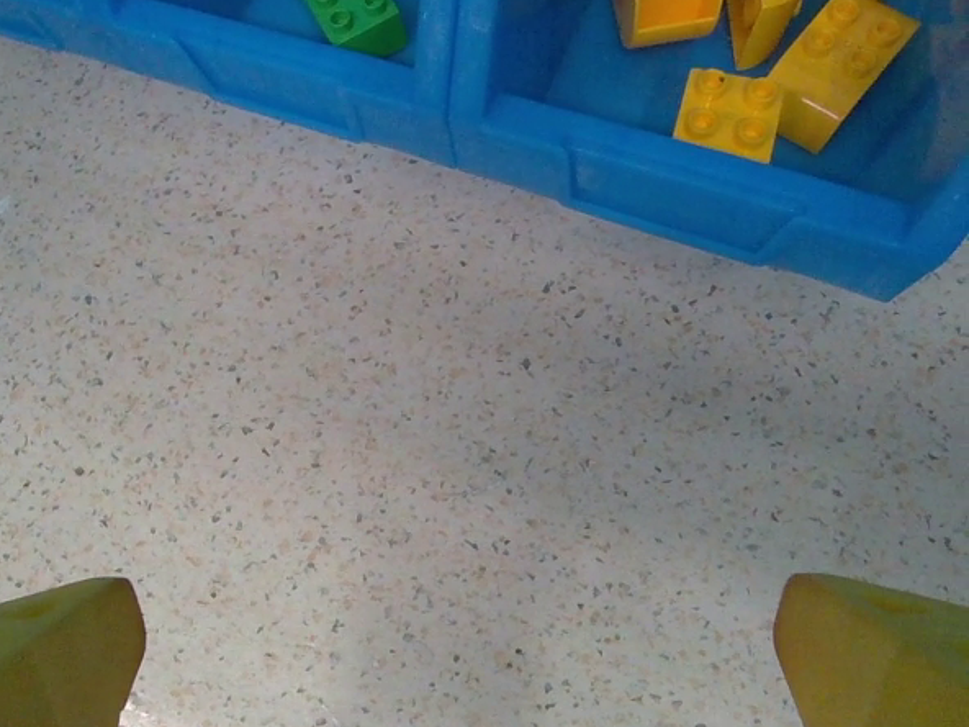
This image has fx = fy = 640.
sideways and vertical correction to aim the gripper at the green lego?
1.7 inches to the left, then 3.6 inches up

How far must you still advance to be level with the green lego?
9.5 inches

